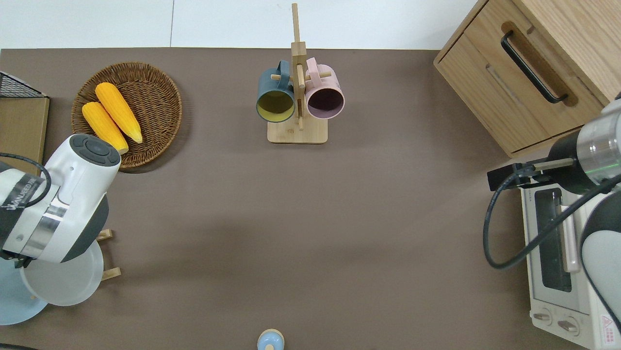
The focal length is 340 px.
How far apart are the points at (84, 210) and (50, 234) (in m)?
0.046
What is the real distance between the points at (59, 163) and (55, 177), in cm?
2.5
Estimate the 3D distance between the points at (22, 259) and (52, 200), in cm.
30.6
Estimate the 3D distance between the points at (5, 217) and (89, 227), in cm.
8.6
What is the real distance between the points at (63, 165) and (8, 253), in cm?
28.2
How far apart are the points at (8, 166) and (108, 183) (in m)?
0.112
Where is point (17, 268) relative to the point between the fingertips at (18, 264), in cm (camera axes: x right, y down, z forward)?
0.7, 0.4, -1.1
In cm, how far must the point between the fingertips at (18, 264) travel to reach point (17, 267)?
1.5
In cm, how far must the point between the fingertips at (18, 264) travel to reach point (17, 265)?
2.0
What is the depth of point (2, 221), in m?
0.391
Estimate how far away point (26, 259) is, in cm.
62.3
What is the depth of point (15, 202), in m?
0.398
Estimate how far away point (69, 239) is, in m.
0.429
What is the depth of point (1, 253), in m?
0.572
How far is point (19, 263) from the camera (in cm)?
62.2
